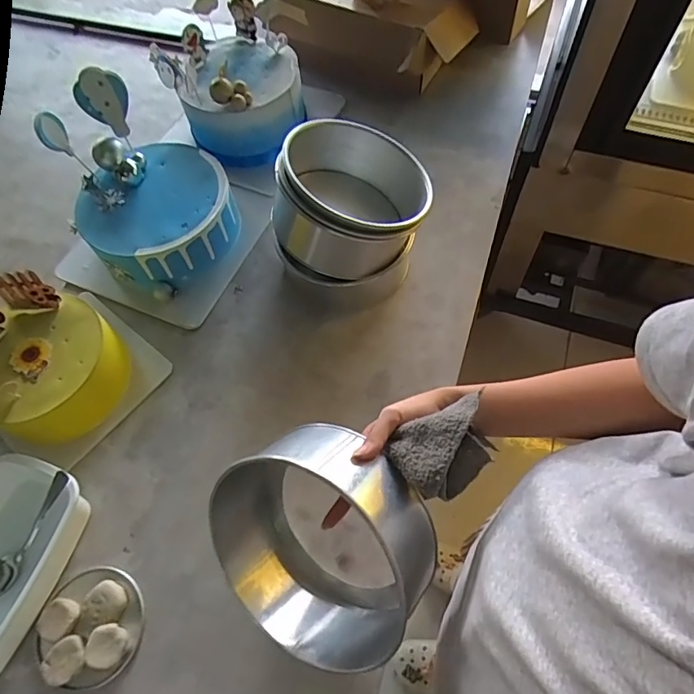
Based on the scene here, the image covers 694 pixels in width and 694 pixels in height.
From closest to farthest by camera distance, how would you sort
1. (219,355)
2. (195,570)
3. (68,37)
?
(195,570) < (219,355) < (68,37)

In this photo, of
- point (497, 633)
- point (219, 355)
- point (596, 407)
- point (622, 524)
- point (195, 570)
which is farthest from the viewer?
point (219, 355)

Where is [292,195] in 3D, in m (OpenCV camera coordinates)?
(-0.061, -0.172, 0.560)

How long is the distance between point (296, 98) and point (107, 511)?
2.139ft

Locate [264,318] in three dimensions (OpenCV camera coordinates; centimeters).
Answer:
(-11.5, -3.9, 68.7)

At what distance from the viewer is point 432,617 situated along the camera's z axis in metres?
1.083

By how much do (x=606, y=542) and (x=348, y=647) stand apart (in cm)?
29.3

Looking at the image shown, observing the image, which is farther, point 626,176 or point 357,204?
point 626,176

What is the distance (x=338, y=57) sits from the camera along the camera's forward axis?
885 mm

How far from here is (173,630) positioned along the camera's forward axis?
20.93 inches

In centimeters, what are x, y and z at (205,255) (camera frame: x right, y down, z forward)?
(-20.5, -13.3, 71.8)

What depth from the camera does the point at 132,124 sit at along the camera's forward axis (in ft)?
6.619

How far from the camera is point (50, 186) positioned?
6.395 feet

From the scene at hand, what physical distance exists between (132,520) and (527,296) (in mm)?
1123

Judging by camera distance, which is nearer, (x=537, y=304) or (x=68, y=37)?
(x=537, y=304)

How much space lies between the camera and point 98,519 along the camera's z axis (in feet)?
1.948

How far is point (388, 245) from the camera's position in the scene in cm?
59.1

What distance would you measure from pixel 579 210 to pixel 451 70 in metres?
0.369

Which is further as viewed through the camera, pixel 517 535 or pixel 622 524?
pixel 517 535

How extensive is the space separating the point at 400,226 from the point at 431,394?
0.205 meters

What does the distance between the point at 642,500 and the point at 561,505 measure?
0.205ft

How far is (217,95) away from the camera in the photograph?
740 millimetres

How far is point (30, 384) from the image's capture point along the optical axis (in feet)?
1.921
